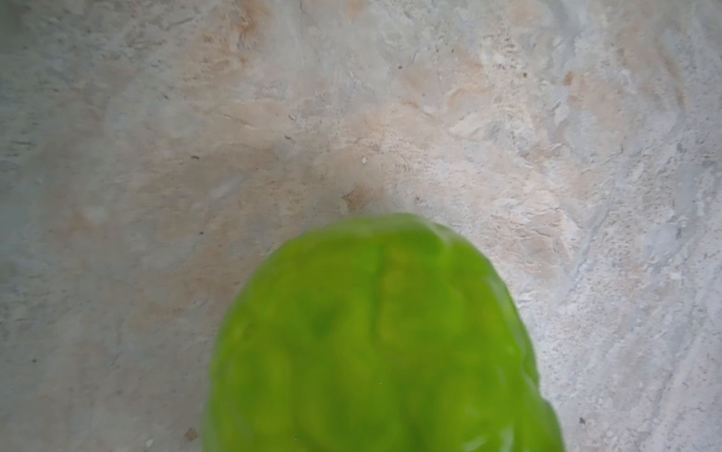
(1) Depth reading at the spot at [460, 213]?
Solution: 116mm from the camera.
(2) how much behind the spot at [524, 449] is the spot at [352, 199]
Solution: Roughly 58mm farther from the camera.
(3) depth of the spot at [353, 161]
Solution: About 109mm.
